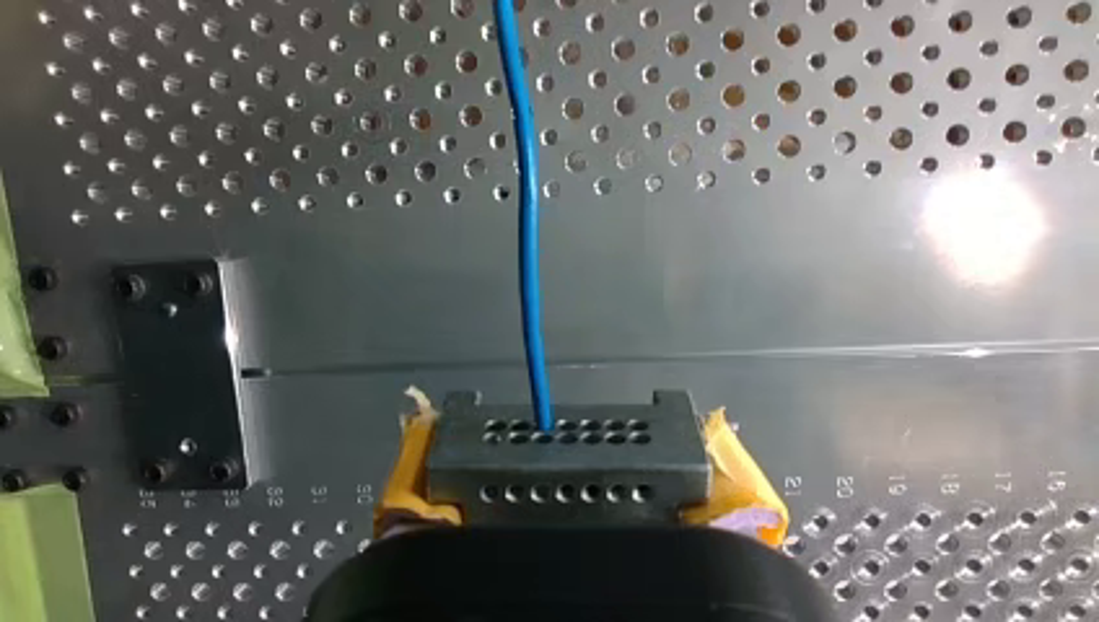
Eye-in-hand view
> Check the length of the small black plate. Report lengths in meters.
It's 0.097 meters long.
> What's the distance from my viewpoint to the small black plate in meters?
Its depth is about 0.332 meters.
